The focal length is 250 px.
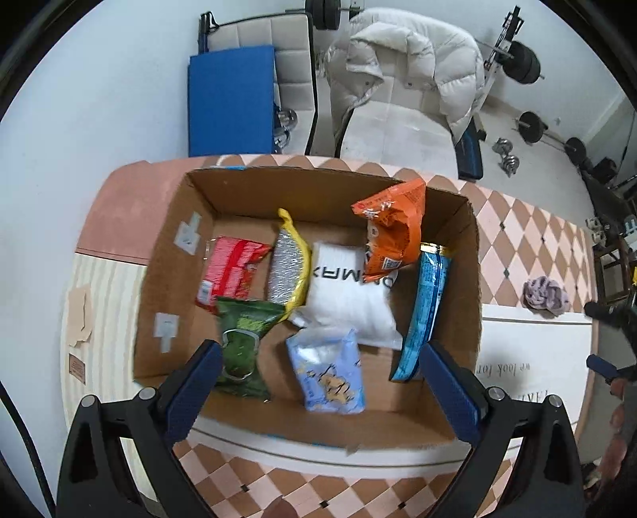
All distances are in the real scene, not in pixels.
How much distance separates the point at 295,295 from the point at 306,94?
85.0cm

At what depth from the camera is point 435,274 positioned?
0.836 feet

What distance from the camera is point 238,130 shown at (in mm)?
690

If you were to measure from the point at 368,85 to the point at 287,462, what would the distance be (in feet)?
3.692

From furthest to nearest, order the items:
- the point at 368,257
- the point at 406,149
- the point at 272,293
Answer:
the point at 406,149
the point at 272,293
the point at 368,257

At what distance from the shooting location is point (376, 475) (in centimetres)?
25.3

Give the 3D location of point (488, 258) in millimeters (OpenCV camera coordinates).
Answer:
(273, -20, 328)

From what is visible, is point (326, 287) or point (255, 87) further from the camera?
point (255, 87)

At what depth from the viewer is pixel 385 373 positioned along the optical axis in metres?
0.286

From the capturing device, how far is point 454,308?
0.807 feet

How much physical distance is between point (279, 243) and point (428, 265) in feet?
0.596

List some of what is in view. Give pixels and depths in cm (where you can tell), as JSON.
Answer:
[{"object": "red pack", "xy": [229, 271], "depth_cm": 29.2}, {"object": "green pack", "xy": [243, 343], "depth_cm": 24.8}, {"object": "blue mat", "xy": [231, 100], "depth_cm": 63.6}, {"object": "cardboard box", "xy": [167, 255], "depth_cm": 25.5}, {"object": "white puffer jacket", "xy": [421, 63]}, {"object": "orange bag", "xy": [392, 227], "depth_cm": 22.8}]

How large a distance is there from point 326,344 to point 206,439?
0.833 feet

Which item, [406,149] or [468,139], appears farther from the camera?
[468,139]

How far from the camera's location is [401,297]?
0.312 m

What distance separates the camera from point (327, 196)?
28.0 centimetres

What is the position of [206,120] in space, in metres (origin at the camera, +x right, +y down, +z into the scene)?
(-0.394, -0.519, 0.663)

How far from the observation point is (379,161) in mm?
741
